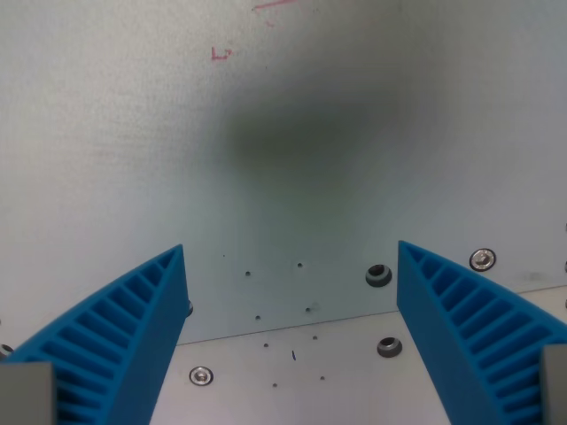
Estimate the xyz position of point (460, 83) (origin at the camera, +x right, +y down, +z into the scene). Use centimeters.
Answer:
(10.3, -8.3, 31.9)

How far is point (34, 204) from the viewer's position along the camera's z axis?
1.136 feet

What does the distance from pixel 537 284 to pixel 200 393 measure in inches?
10.03

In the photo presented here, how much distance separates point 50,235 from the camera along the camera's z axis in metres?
0.355

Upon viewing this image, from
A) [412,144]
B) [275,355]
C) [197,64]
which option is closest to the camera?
[197,64]

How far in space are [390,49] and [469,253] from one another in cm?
14.7

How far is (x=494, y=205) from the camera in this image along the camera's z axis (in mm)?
352

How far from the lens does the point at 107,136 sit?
0.329 metres

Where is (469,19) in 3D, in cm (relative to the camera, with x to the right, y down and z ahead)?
(10.4, -11.5, 30.5)

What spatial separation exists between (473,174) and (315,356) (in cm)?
16.9

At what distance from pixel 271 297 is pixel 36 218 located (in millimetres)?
163

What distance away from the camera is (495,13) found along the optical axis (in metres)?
0.304

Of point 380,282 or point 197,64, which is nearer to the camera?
point 197,64

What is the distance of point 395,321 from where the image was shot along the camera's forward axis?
38.4 cm

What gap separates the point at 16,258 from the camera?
1.187 feet

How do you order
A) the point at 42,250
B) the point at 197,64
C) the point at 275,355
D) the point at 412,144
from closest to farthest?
the point at 197,64, the point at 412,144, the point at 42,250, the point at 275,355

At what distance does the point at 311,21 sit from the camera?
0.999 feet

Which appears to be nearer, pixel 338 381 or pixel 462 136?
pixel 462 136

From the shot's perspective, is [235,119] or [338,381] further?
[338,381]

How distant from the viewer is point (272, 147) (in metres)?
0.333

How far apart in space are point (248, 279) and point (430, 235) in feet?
0.414

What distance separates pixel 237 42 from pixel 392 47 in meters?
0.088

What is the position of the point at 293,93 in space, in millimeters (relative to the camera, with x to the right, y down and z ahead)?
(5, -78, 320)
